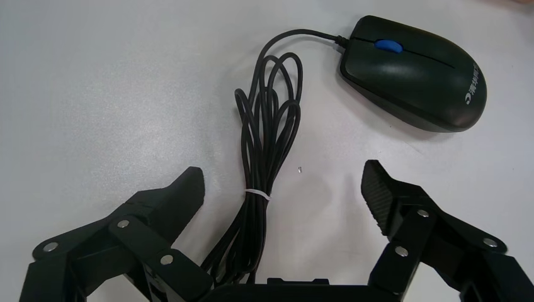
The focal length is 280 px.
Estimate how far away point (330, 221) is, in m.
0.18
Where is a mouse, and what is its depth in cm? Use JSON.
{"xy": [415, 72], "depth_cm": 18.8}
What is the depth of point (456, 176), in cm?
20.6
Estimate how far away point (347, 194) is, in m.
0.19
